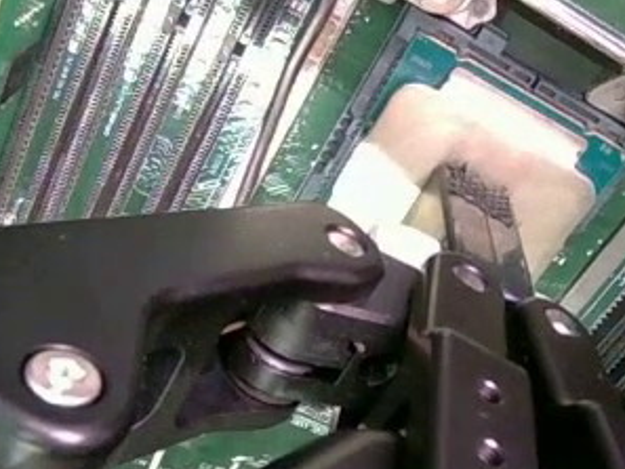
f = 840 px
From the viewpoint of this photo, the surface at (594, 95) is 144 mm away.
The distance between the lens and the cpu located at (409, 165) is 148 mm.
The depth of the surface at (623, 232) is 159 mm.
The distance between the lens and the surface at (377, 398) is 112 mm.
